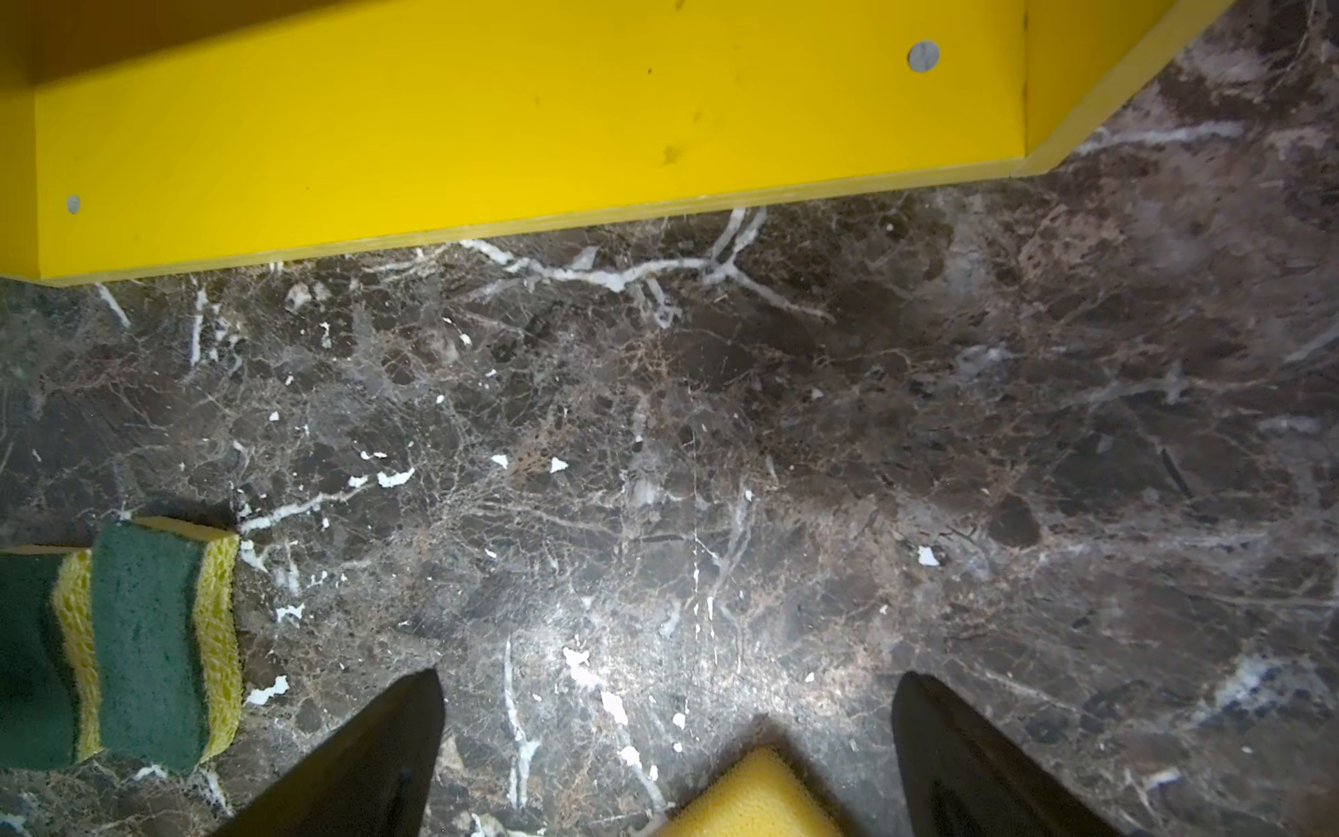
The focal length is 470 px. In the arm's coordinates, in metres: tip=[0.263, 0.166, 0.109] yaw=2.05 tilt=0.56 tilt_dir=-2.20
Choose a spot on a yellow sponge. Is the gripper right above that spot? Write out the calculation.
Yellow sponge: pixel (754, 797)
Where the gripper would land: (724, 572)
Offset right in the picture ~ 0.013 m
Offset up in the picture ~ -0.069 m
Picture right, in the arm's axes = (cos(yaw), sin(yaw)) = (cos(2.05), sin(2.05)) = (-0.461, 0.887)
Picture up, in the arm's axes = (-sin(yaw), cos(yaw)) = (-0.887, -0.461)
Move = offset right * picture right + offset up * picture up = 0.013 * (-0.461, 0.887) + (-0.069) * (-0.887, -0.461) = (0.055, 0.043) m
Goal = tip + move = (0.263, 0.166) + (0.055, 0.043) = (0.318, 0.209) m
Length of the move = sqrt(0.055**2 + 0.043**2) = 0.070 m
Lined up (within 0.02 m)? 0.070 >= 0.02, so no
